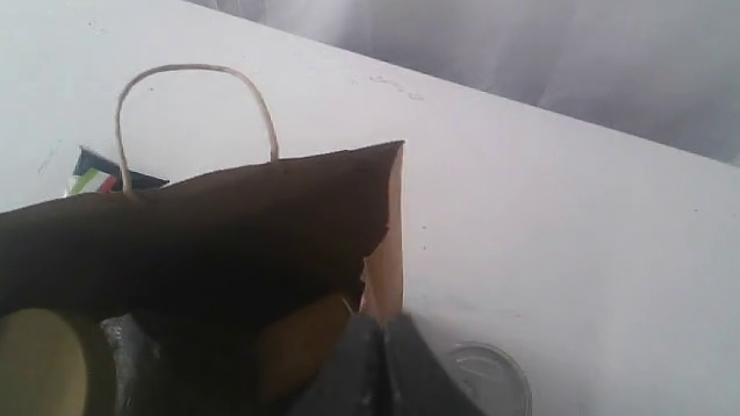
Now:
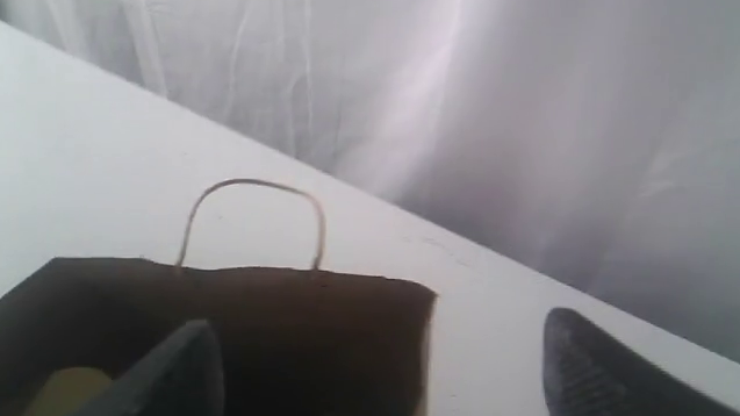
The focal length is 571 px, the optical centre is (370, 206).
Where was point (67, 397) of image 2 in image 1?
[43, 328]
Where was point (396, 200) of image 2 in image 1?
[336, 39]
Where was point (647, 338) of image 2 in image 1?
[600, 140]
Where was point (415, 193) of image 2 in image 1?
[356, 27]
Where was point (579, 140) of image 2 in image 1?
out of view
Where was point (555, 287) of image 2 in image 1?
[510, 107]
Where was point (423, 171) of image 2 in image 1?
[359, 2]
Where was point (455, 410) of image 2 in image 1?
[427, 243]
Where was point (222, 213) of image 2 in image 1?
[152, 87]
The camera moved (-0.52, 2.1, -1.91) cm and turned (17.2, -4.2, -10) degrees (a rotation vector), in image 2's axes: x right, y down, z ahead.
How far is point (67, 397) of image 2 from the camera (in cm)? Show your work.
In image 1: (43, 328)
Lens distortion: small
Corrected for the turn = (43, 328) rotated by (-17.2, 4.2, 10) degrees = (35, 453)
Parallax in y = 453 - 397 = 56 px
Pixels from centre = 453 - 206 = 247 px
Depth = (focal length * move down - pixels from centre * move ahead) / parallax = (571 * 2.1 - 247 * (-1.91)) / 56 = (1199.1 - (-471.77)) / 56 = 1670.87 / 56 = 29.8 cm
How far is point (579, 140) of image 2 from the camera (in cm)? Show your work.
In image 1: out of view, so can't triangulate
Estimated depth ~ 62.7 cm
